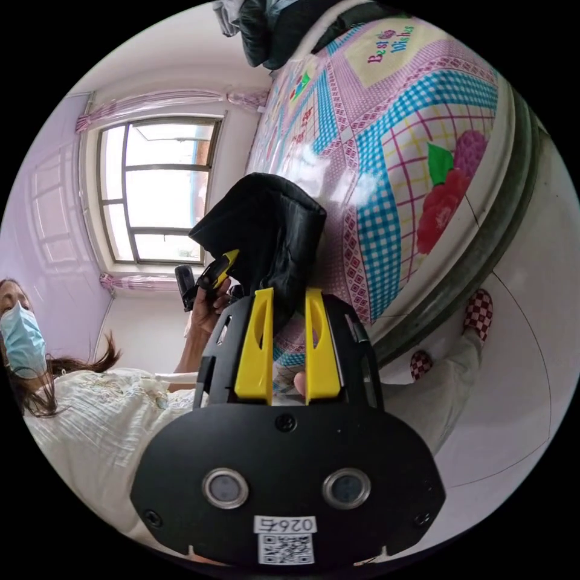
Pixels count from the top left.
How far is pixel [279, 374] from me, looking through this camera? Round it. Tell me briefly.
It's roughly 34 cm from the lens.
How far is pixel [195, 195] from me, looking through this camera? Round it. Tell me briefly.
It's roughly 165 cm from the lens.
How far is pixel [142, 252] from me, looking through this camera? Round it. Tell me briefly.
It's roughly 191 cm from the lens.
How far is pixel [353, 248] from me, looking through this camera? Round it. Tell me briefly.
It's roughly 15 cm from the lens.
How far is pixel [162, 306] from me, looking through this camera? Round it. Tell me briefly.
It's roughly 214 cm from the lens.
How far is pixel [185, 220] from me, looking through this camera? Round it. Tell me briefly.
It's roughly 184 cm from the lens.
